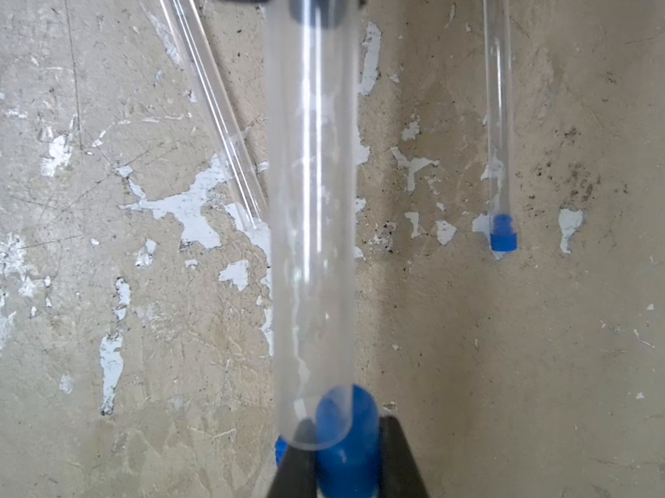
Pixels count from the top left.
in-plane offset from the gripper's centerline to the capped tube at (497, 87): Right: 9.3 centimeters and up: 5.0 centimeters.
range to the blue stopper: 7.9 centimeters.
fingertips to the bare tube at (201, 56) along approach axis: 14.2 centimeters.
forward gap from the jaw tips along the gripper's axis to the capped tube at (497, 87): 18.5 centimeters.
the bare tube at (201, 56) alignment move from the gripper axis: Left: 7.1 centimeters and up: 7.0 centimeters.
